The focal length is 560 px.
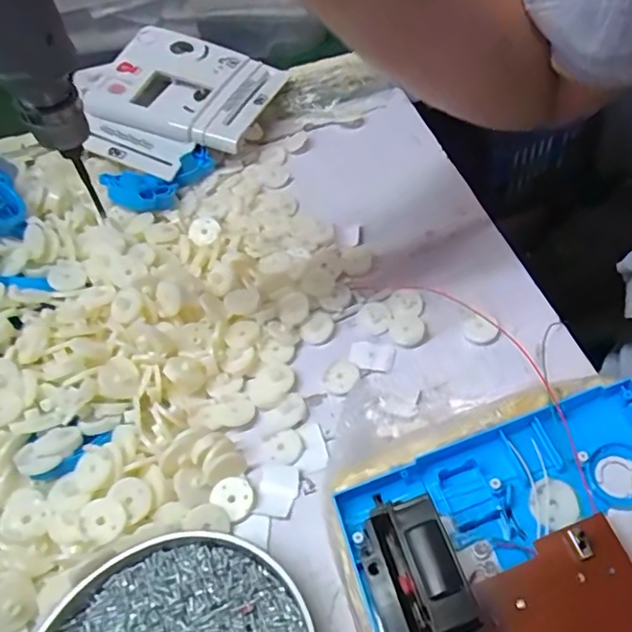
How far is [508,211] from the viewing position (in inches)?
40.80

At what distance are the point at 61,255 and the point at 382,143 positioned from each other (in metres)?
0.277

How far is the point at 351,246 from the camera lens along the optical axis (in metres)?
0.419

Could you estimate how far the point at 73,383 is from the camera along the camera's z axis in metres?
0.340

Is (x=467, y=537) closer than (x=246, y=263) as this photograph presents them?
Yes

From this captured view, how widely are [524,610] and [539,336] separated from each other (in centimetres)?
17.4

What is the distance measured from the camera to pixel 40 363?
361 mm

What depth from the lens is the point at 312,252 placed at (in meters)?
0.417

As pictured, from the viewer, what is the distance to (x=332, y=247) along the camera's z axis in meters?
0.418

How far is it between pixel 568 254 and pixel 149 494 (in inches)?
32.81

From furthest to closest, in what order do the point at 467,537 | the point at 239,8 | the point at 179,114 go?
1. the point at 239,8
2. the point at 179,114
3. the point at 467,537

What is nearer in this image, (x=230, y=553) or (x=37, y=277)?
(x=230, y=553)

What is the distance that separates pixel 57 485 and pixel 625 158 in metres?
0.936

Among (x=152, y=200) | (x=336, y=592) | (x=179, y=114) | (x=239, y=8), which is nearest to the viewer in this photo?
(x=336, y=592)

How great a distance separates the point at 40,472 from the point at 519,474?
0.247 m

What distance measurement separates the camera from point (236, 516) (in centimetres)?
31.1

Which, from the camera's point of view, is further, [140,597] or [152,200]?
[152,200]

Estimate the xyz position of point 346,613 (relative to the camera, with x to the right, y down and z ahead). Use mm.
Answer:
(16, 145, 275)

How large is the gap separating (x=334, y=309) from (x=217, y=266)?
8.8cm

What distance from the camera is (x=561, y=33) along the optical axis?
0.278 m

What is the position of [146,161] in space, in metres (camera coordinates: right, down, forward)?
(-0.138, -0.128, 0.476)

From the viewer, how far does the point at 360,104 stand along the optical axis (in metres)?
0.529

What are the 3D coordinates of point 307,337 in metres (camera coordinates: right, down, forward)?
(-0.005, 0.014, 0.374)
